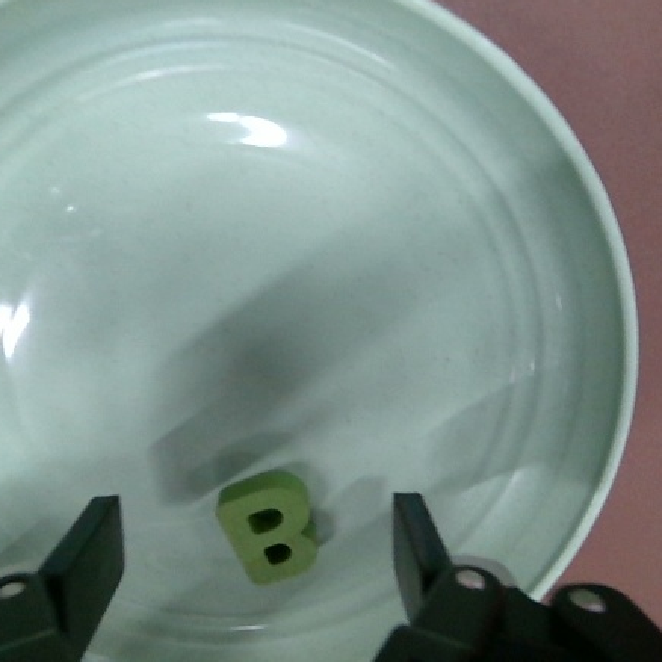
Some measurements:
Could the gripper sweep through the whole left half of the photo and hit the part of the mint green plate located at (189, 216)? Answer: yes
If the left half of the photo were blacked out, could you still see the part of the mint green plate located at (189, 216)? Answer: no
